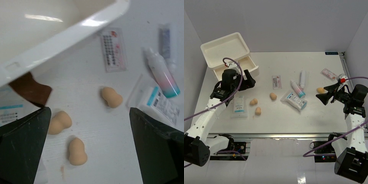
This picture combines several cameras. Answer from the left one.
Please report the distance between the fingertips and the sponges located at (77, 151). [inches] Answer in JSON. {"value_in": 7.8}
